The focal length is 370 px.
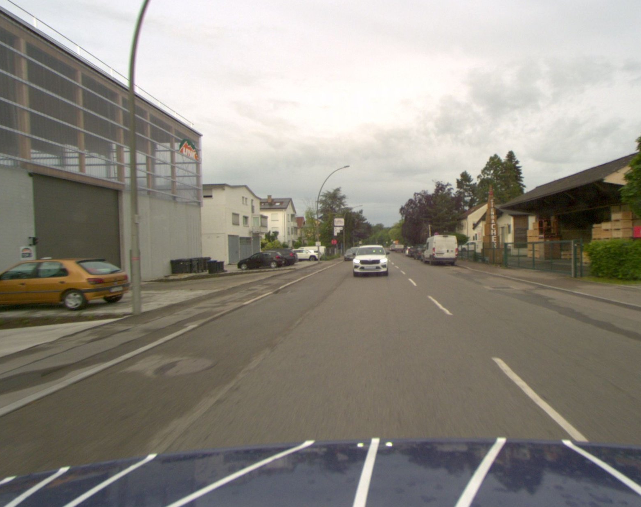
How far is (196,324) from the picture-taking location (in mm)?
9244

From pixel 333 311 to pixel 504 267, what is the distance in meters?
18.8

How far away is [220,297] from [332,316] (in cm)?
593

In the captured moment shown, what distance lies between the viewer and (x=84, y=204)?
912 inches

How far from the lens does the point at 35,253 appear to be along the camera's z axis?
65.0 feet

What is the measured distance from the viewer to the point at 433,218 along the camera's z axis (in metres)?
76.0

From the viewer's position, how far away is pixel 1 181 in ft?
59.8

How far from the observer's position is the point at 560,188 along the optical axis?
26544mm

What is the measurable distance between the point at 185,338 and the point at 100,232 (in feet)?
63.9

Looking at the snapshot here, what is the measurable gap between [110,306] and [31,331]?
2482mm

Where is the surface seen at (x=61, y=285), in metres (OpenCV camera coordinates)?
(-6.58, 0.82, 10.92)

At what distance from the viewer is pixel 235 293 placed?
14.8m

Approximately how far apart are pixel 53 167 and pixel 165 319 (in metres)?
15.3

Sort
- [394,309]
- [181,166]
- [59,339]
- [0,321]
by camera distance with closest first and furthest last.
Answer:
[59,339]
[394,309]
[0,321]
[181,166]

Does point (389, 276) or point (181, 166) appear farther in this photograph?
point (181, 166)

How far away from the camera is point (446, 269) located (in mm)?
27554

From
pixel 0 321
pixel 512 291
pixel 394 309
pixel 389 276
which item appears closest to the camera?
pixel 394 309

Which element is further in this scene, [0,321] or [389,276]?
[389,276]

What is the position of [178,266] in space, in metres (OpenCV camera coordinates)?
(-10.71, 1.00, 31.20)

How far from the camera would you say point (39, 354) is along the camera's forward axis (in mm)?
7169

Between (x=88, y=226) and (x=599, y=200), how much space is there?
3415 cm

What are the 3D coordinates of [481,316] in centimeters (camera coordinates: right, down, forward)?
(391, 152, 844)
